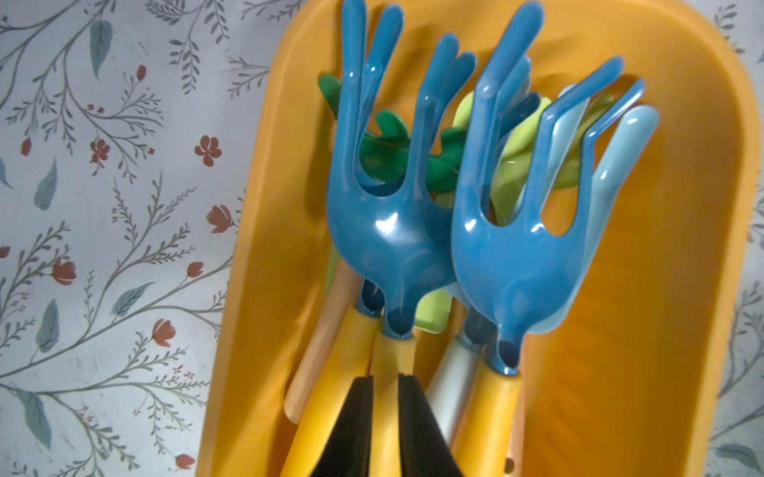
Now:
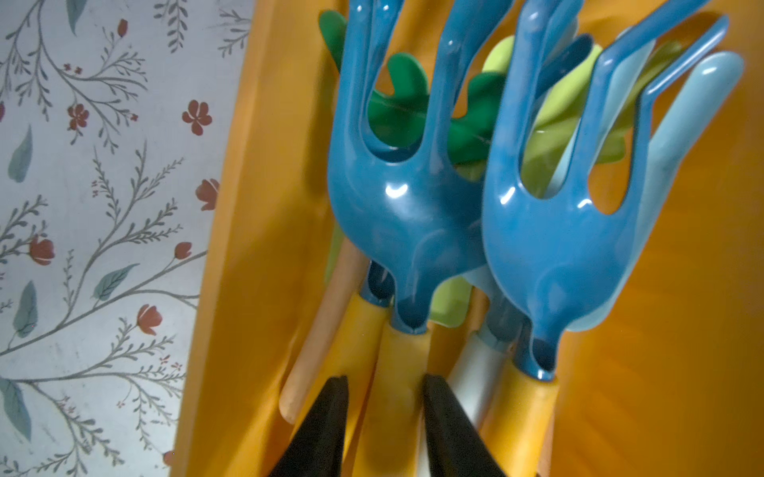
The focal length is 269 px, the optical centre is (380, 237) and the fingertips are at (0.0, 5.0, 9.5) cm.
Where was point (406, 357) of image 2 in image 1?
[395, 360]
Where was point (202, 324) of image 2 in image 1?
[227, 333]
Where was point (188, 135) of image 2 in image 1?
[199, 166]
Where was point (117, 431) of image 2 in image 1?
[132, 437]
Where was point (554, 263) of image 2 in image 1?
[515, 278]
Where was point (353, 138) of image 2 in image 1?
[348, 177]
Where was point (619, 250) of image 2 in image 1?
[571, 265]
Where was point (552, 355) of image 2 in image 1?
[516, 354]
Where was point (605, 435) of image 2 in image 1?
[569, 422]
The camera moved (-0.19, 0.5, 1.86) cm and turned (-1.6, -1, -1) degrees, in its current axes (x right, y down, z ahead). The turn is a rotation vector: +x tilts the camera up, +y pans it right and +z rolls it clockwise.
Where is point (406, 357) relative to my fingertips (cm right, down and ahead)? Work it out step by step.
Match in image 1: (395, 360)
Lens distortion: small
Corrected for the turn = (395, 360) rotated by (1.6, 1, 1) degrees = (397, 351)
Disparity in x = 397 − 406 = -9 px, too small to triangulate
Estimated depth ≈ 9.2 cm
Right of the camera ≈ 0.9 cm
Down from the camera ≈ 3.8 cm
Offset = (right, down, depth) − fingertips = (0.9, 3.8, 9.2) − (0.0, 5.0, 9.5) = (0.9, -1.2, -0.3) cm
Between the fingers? maybe
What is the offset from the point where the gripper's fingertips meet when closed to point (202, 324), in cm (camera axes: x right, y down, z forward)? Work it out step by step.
Match in image 1: (227, 333)
Lens distortion: small
Corrected for the turn = (227, 333) rotated by (1.6, 1, 1) degrees = (233, 321)
Disparity in x = 233 − 202 = 31 px
Pixels from centre = 233 − 380 = -147 px
Depth = (focal length × move right − pixels from centre × move ahead) ÷ disparity = (269 × (-0.19) − (-147) × 1.86) ÷ 31 = (-51.11 − (-273.42)) ÷ 31 = 222.31 ÷ 31 = 7.2 cm
Right of the camera = (x − centre x) × depth ÷ focal length = (202 − 380) × 7.2 ÷ 269 = -4.8 cm
Down from the camera = (y − centre y) × depth ÷ focal length = (324 − 237) × 7.2 ÷ 269 = 2.3 cm
Offset = (right, down, depth) − fingertips = (-4.8, 2.3, 7.2) − (0.0, 5.0, 9.5) = (-4.8, -2.7, -2.3) cm
Between the fingers? no
